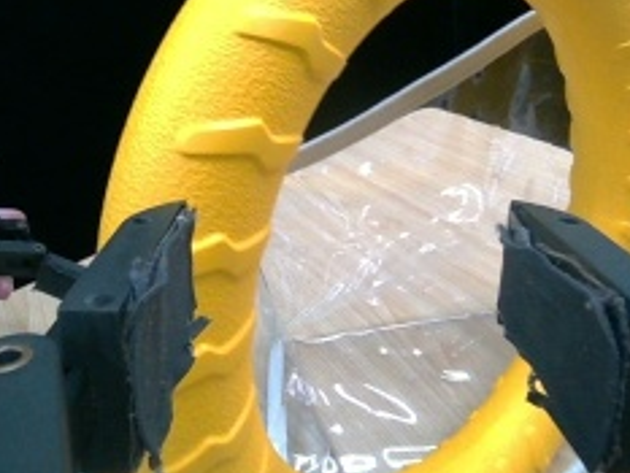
the spot at pixel <9, 241> vs the spot at pixel <406, 50>, which is further away
the spot at pixel <406, 50>
Report the depth value at the spot at pixel <344, 328>. Report lengths in millimetres.
418 millimeters
Depth of the spot at pixel <469, 287> from the viewer? Report lengths in millimetres.
432 millimeters
Tell me the distance from the viewpoint to the spot at pixel <444, 271>. Report lengths in millimetres.
450 millimeters
